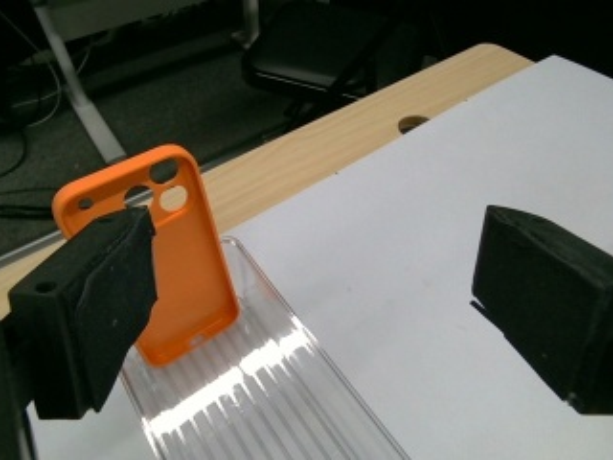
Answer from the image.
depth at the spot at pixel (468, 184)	41.6 cm
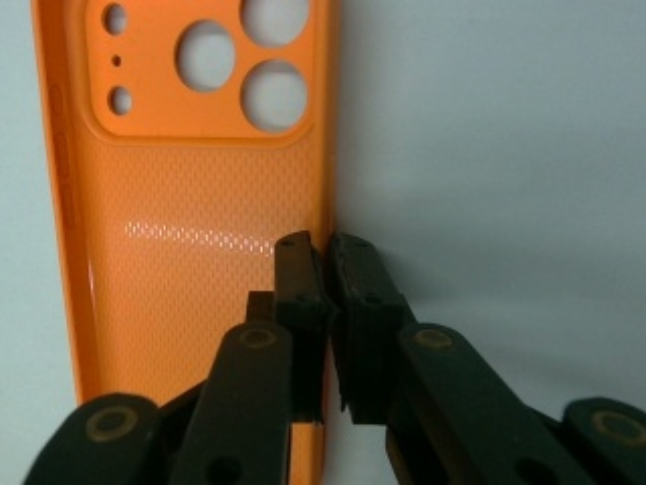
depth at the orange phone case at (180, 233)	10.0 cm
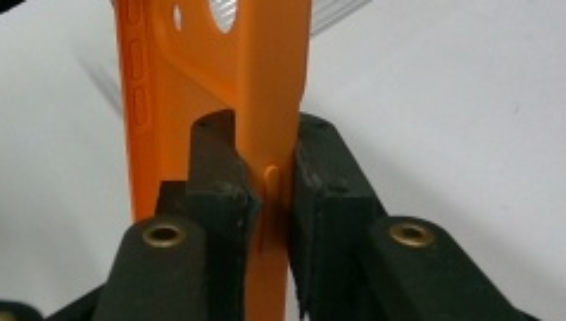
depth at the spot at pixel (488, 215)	24.0 cm
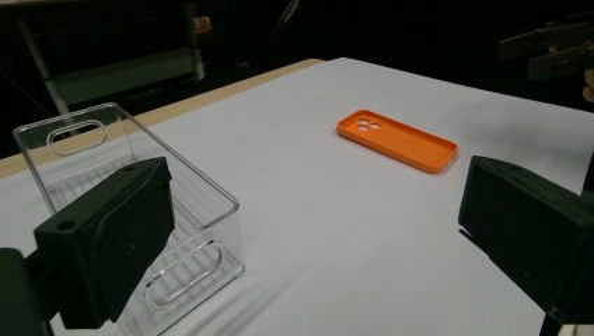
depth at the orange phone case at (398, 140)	42.2 cm
